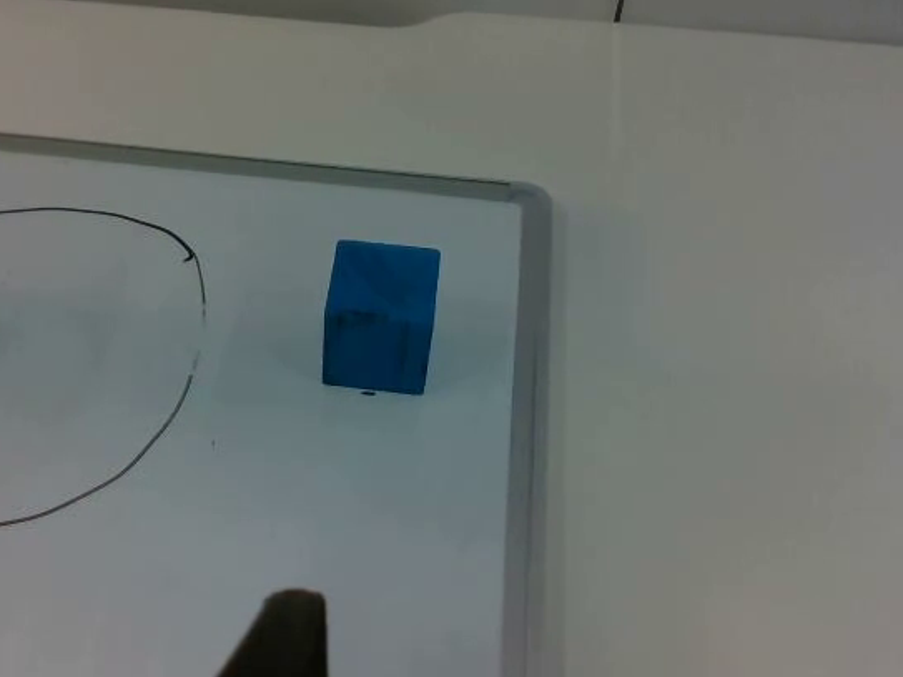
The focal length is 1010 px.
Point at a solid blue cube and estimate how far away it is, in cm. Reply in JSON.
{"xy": [383, 285], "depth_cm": 45.6}
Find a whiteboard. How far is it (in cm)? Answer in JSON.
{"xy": [40, 338], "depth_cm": 50.1}
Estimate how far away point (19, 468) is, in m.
0.45
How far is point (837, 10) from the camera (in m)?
0.71
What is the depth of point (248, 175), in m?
0.58
